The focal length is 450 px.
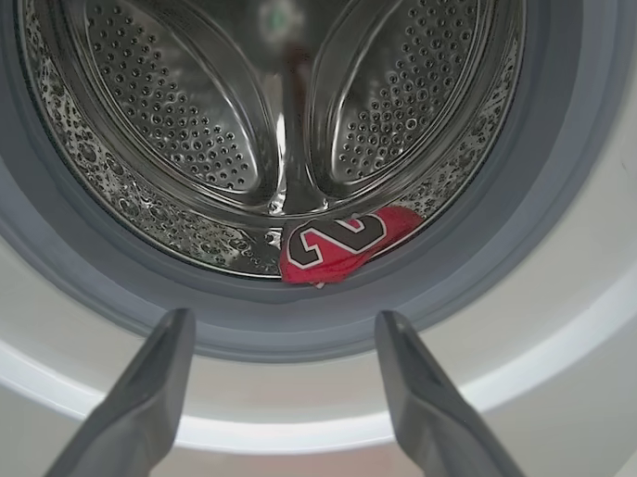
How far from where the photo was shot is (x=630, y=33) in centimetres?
19.6

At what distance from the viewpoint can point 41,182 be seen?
0.241 meters

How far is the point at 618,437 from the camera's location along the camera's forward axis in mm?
326

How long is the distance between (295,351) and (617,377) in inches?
7.99

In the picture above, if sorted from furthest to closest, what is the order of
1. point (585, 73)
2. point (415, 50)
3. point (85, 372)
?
point (415, 50)
point (85, 372)
point (585, 73)

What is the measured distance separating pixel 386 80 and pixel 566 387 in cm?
39.6

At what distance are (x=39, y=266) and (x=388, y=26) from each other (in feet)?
1.435

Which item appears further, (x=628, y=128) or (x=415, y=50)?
(x=415, y=50)

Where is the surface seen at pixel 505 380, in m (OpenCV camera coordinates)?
(0.118, 0.090, 0.286)

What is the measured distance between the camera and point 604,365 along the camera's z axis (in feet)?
0.909

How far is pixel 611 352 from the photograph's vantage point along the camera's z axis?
270mm

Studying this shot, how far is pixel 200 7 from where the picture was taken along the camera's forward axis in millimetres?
485

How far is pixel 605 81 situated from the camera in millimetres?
202

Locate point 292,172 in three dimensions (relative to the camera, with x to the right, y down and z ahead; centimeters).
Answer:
(-3.5, -8.4, 59.9)

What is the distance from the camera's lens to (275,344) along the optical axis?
0.913 ft

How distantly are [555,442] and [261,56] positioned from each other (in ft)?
1.516

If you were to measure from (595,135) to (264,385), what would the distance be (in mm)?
231

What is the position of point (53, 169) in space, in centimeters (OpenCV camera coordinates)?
(-15.3, -4.0, 25.6)

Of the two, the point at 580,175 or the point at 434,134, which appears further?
the point at 434,134

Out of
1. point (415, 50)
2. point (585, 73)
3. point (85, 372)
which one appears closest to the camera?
point (585, 73)

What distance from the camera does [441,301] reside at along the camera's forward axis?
0.267 meters

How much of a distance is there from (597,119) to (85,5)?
1.647 ft

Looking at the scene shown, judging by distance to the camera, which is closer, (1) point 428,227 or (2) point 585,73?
(2) point 585,73
